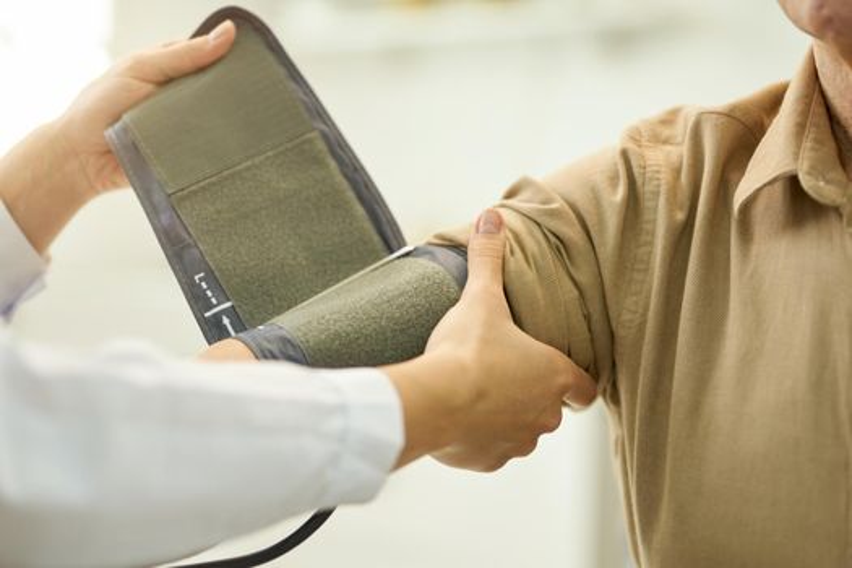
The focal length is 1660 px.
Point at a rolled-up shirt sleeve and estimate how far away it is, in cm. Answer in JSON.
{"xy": [576, 253], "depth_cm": 104.8}
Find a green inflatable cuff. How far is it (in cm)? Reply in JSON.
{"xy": [278, 216], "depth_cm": 108.2}
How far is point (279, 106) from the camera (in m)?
1.109
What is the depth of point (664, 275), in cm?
101.8
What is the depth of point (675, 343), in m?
1.016
